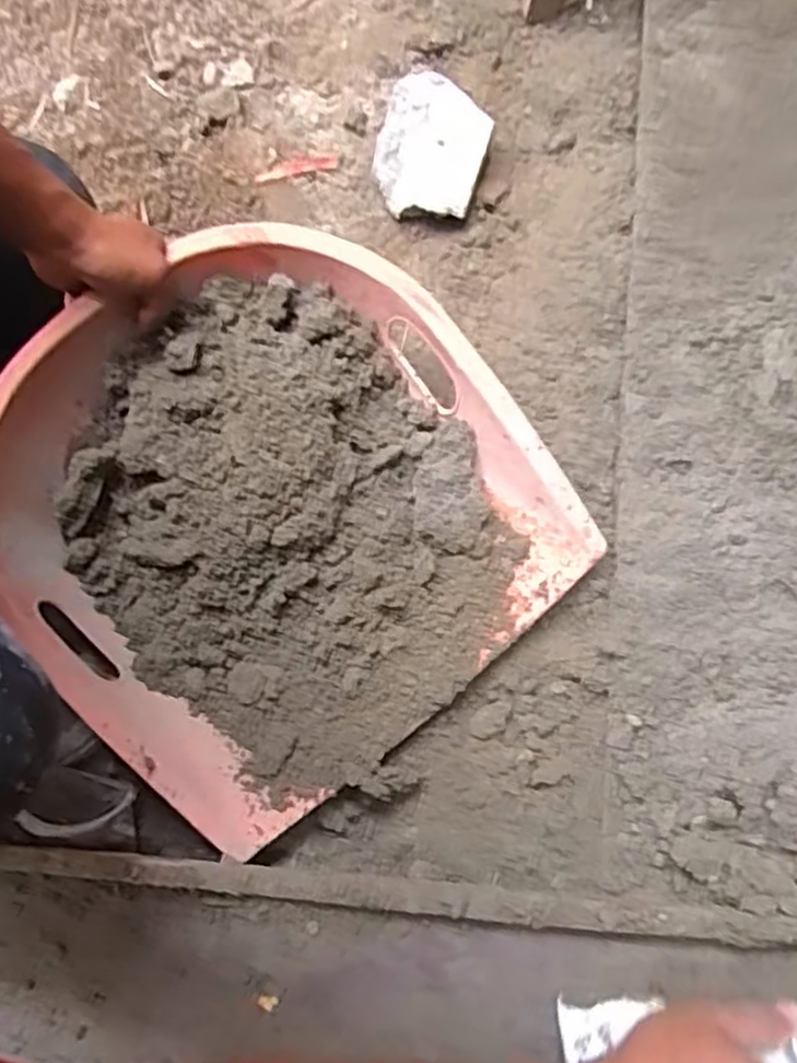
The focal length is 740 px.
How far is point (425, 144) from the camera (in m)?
0.690
